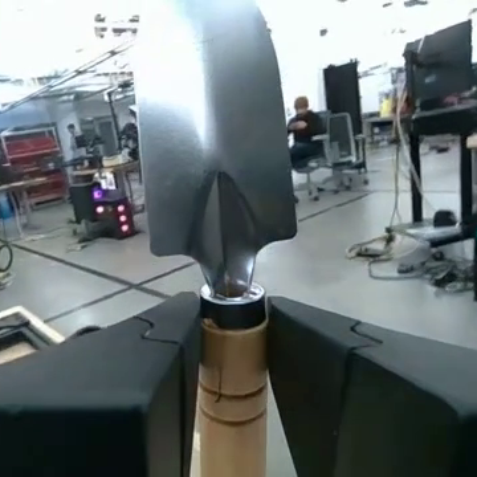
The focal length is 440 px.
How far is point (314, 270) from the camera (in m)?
3.084
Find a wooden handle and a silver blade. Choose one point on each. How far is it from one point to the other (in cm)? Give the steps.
Wooden handle: at (232, 376), depth ≈ 9.4 cm
Silver blade: at (213, 153), depth ≈ 9.5 cm
Offset across the image ≈ 4.9 cm
Depth offset = 9.5 − 9.4 = 0.1 cm
Total distance = √(offset across the image² + depth offset²) = √(4.9² + 0.1²) = 4.9 cm
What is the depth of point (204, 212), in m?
0.095
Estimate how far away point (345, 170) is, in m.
5.311
